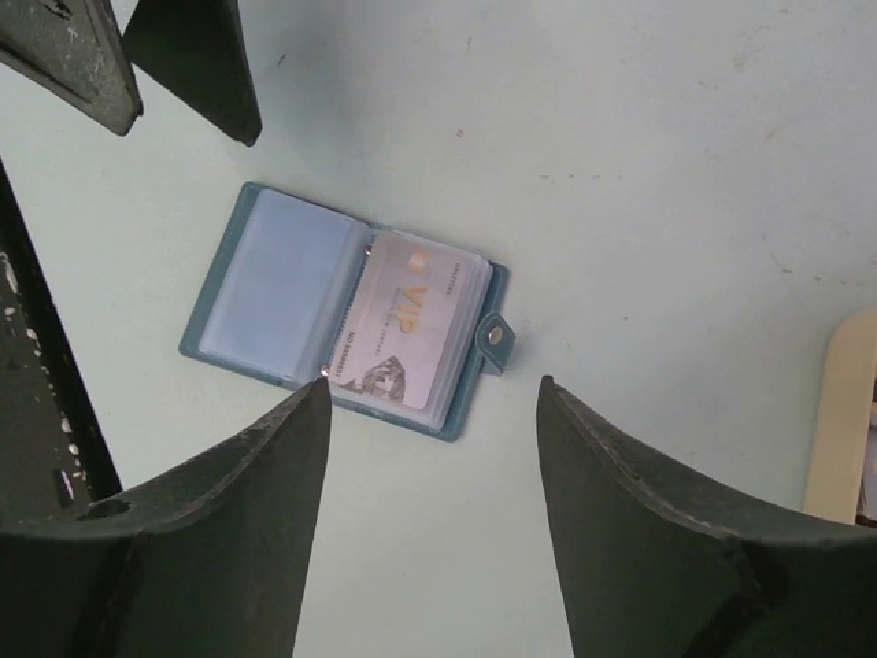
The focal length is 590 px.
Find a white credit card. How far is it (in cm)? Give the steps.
Pixel: (406, 302)
Edges: (374, 396), (428, 241)
Size in the image = √((428 - 374)² + (396 - 241)²) = 164 px
Actual size ≈ 8.9 cm
Depth = focal length × actual size / size in the image = 590 × 8.9 / 164 = 32.0 cm
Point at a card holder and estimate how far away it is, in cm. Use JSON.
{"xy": [273, 302], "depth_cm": 31.5}
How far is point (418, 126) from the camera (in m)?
0.351
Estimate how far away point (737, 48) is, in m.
0.377
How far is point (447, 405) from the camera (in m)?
0.313
